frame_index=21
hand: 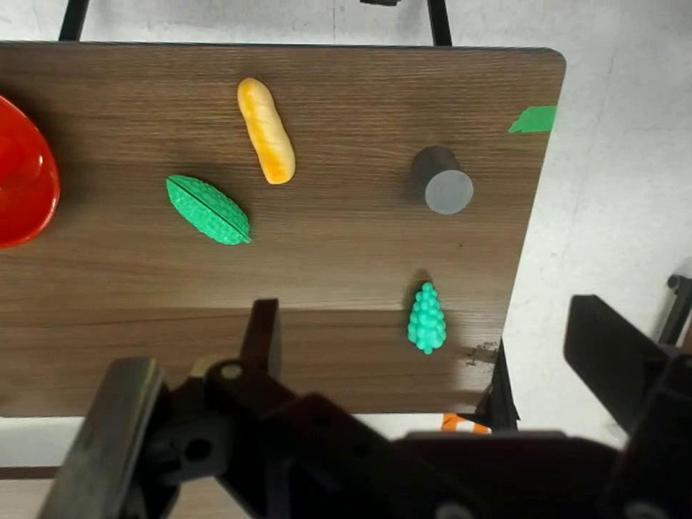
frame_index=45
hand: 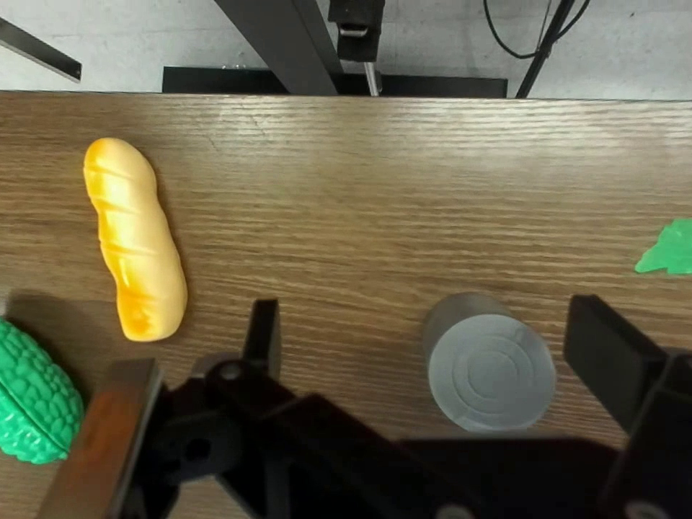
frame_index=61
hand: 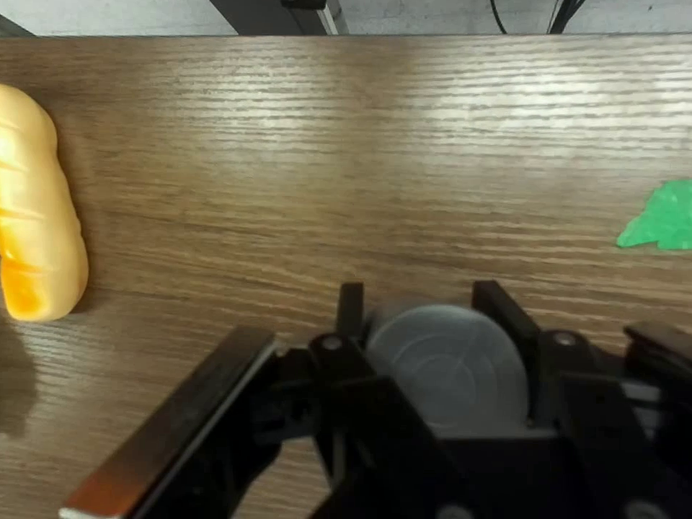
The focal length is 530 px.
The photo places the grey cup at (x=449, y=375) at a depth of 5 inches.
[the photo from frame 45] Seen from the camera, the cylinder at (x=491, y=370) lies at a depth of 8 inches.
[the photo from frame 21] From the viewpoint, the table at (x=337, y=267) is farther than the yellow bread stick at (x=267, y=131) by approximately 4 inches.
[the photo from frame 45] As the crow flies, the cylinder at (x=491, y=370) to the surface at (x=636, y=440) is 4 inches.
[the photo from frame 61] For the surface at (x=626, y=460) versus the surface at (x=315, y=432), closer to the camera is the surface at (x=626, y=460).
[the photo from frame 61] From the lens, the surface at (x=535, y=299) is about 8 inches away.
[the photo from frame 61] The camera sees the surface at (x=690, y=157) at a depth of 8 inches.
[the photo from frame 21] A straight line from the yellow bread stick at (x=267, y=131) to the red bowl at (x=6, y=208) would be 10 inches long.
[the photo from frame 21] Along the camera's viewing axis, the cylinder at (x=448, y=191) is 19 inches out.
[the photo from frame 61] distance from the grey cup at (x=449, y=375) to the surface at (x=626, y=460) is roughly 2 inches
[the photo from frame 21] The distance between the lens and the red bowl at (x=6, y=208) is 19 inches.
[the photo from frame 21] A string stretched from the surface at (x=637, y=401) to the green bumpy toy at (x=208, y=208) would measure 17 inches.
